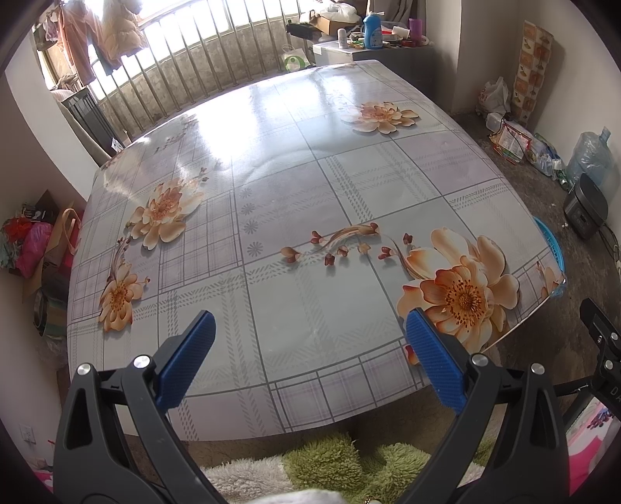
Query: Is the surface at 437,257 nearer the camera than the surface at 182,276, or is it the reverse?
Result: It's the surface at 437,257.
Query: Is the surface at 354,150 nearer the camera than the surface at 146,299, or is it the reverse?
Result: It's the surface at 146,299.
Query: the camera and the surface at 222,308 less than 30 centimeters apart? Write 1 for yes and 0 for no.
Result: 1
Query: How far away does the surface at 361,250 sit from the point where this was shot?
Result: Roughly 18.8 centimeters from the viewpoint.
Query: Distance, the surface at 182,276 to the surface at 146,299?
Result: ~5.1 centimeters
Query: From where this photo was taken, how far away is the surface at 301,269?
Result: I'd estimate 18.7 centimeters.
